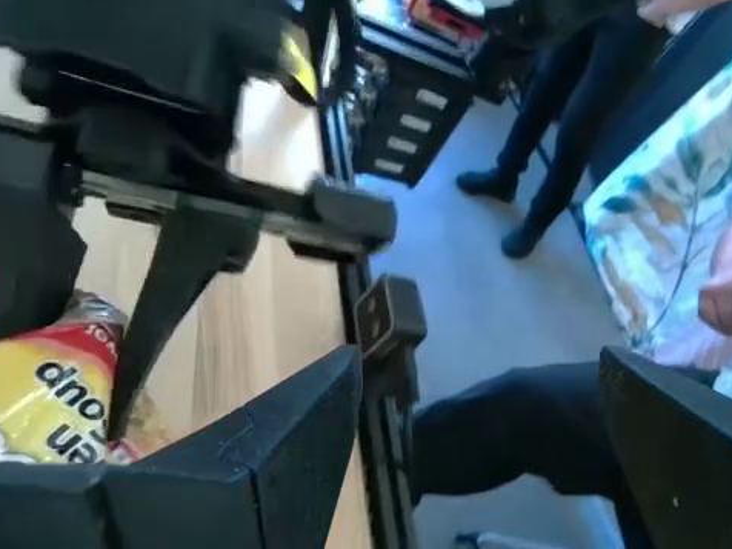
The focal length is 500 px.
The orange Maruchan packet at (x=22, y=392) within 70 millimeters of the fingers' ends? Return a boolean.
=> false
